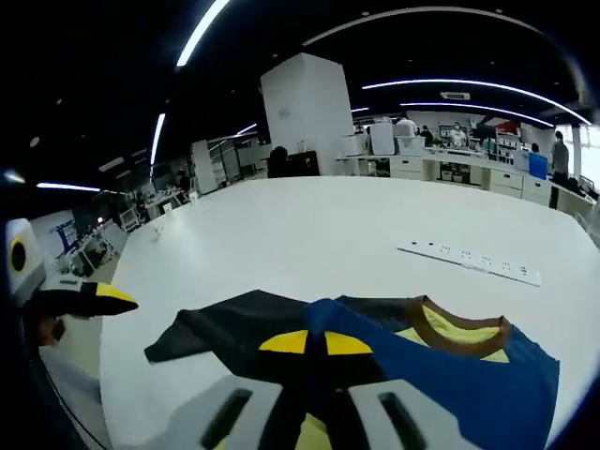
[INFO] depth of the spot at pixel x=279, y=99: 2489 mm.
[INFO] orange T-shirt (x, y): Not in frame.
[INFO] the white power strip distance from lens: 256 mm.
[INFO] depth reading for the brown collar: 152 mm.
